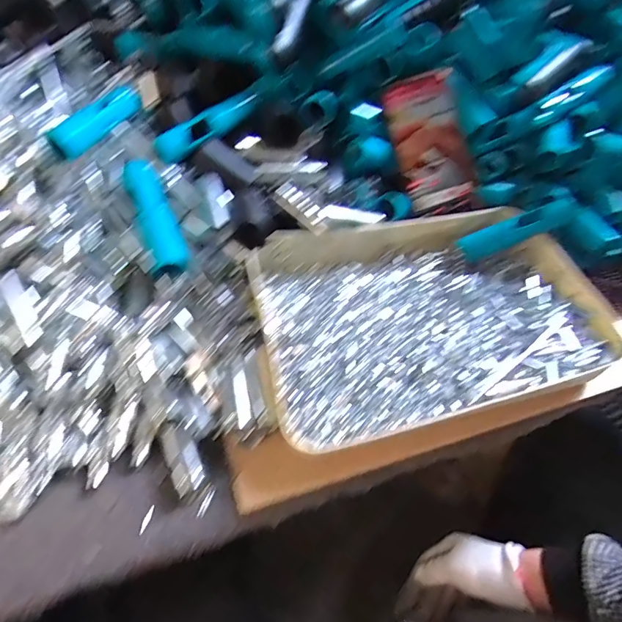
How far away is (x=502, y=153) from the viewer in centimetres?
49.3

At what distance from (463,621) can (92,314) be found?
1.717 feet

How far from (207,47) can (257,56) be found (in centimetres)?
6.2

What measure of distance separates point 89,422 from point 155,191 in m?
0.216

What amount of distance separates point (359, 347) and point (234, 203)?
0.184 metres

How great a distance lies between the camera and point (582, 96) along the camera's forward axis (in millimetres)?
488

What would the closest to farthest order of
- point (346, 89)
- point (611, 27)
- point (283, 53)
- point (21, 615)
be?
point (21, 615), point (283, 53), point (346, 89), point (611, 27)

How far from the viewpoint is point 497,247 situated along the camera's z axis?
0.482 m

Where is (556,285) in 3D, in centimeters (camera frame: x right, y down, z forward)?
(26.0, -2.7, 44.5)

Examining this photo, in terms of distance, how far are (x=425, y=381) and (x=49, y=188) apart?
0.398 meters

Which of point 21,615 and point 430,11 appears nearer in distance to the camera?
point 21,615

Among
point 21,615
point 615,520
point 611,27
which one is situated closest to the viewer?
point 21,615

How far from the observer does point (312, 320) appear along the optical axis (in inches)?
15.93

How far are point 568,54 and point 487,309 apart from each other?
319mm

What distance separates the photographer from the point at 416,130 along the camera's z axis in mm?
478

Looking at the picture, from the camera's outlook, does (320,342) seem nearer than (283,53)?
Yes

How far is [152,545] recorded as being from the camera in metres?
0.319

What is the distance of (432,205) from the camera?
0.481 metres

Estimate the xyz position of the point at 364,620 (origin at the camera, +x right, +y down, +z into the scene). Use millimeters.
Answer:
(89, 517, 703)

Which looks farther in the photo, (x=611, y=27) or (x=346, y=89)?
(x=611, y=27)

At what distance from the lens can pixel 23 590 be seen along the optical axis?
30.3 cm

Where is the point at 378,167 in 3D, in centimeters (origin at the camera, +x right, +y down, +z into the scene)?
(7.6, -16.1, 47.1)

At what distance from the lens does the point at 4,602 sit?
29.8cm
